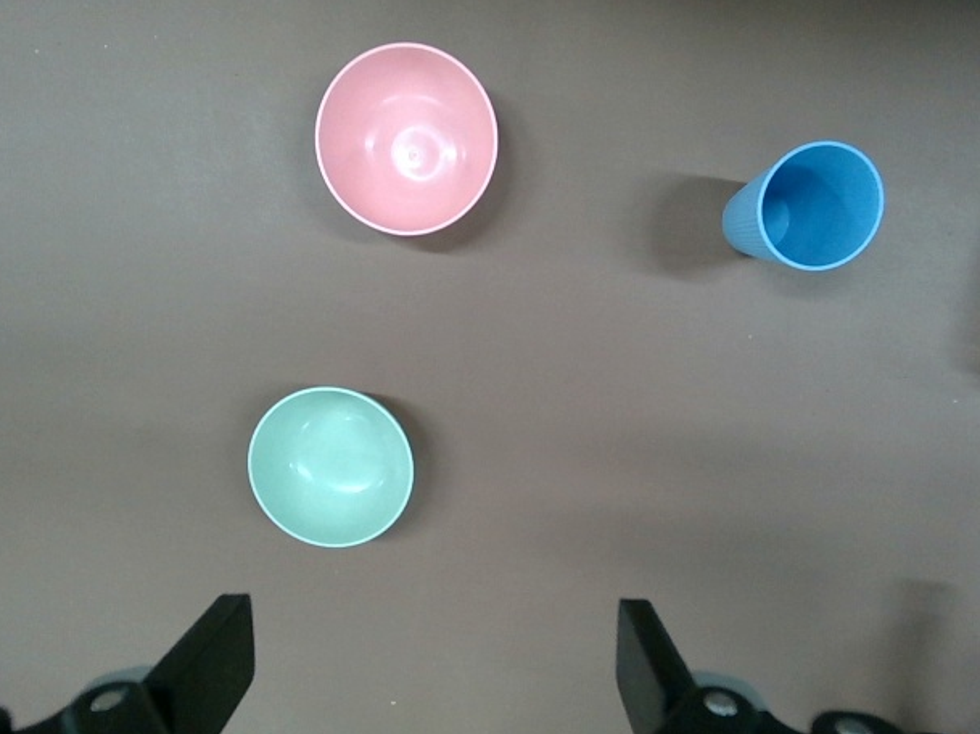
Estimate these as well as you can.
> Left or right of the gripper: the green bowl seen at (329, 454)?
Left.
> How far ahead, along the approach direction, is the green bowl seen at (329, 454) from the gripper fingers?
Approx. 38.6 centimetres.
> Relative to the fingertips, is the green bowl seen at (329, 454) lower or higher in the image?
Higher.
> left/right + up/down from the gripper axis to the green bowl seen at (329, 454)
Left 12.1 centimetres, down 4.6 centimetres.
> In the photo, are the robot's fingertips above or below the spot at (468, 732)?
Above.
